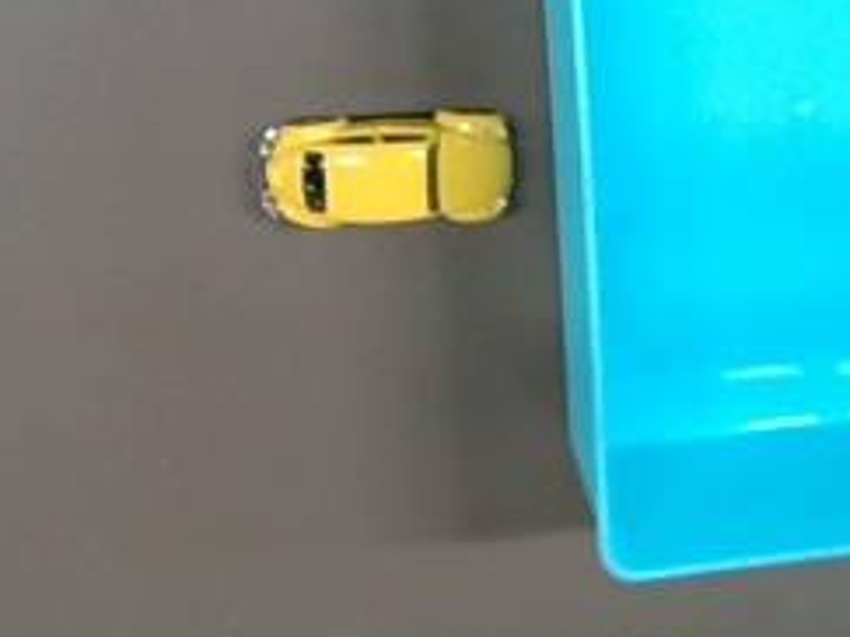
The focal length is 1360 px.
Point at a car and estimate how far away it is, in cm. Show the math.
Position in the image: (383, 169)
Opposite edges: (265, 175), (516, 163)
Size in the image = √((516 − 265)² + (175 − 163)²) = 251 px
Real size ≈ 10.6 cm
Depth = focal length × real size / size in the image = 1360 × 10.6 / 251 = 57.4 cm
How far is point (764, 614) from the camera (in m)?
0.659
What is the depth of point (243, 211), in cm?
60.5
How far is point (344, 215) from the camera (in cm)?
56.5
